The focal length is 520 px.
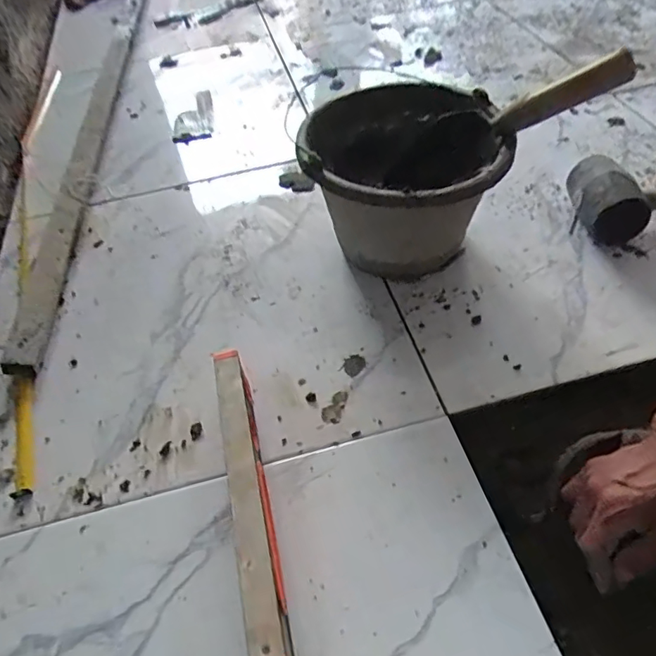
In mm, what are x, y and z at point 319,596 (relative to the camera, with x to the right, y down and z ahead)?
(-7, 216, 416)

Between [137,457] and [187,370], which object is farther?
[187,370]

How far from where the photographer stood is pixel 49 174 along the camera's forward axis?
0.83m

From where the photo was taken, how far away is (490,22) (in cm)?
113.1

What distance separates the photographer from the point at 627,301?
59.1cm

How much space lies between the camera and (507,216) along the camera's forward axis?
698 mm

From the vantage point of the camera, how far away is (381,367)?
1.844 feet

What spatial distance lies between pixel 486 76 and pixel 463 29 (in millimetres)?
216

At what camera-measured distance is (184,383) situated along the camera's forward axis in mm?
567

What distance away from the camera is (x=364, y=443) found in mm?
503

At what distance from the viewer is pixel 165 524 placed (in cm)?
46.7

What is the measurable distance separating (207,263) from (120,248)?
14.3 cm

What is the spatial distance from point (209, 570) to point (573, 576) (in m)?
0.31

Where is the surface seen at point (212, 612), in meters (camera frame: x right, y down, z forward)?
(-0.092, 0.226, 0.413)

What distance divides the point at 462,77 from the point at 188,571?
3.147 feet

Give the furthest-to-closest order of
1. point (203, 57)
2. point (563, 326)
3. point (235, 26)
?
point (235, 26) → point (203, 57) → point (563, 326)

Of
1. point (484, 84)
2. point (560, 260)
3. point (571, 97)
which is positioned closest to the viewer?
point (571, 97)

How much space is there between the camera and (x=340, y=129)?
61.3 centimetres

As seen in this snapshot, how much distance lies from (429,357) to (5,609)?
44.7 cm

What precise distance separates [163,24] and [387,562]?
1279 mm

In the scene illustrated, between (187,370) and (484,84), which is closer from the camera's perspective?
(187,370)

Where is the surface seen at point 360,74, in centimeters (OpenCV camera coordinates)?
(6.3, -49.0, 99.9)

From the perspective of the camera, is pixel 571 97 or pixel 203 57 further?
pixel 203 57
